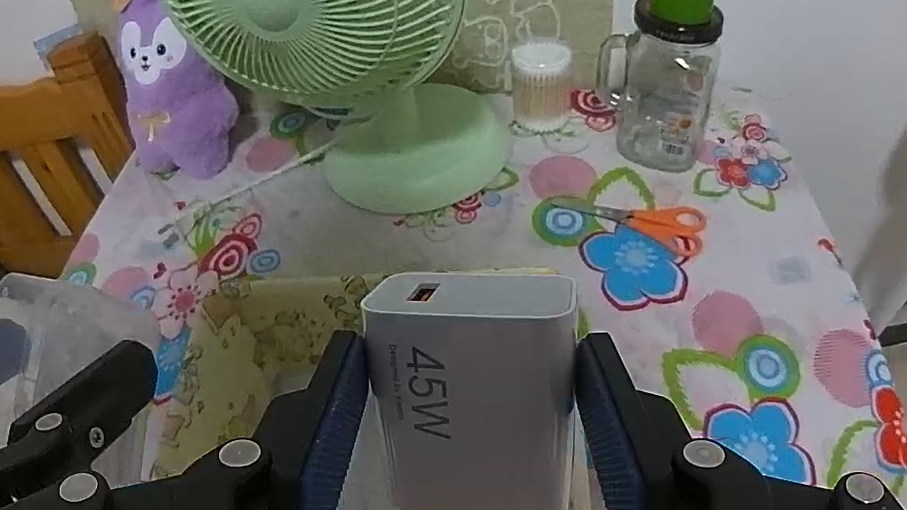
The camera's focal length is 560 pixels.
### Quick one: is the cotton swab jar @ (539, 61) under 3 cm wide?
no

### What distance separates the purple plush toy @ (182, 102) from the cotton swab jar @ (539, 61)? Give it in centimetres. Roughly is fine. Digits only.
34

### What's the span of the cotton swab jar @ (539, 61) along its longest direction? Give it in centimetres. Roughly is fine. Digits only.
9

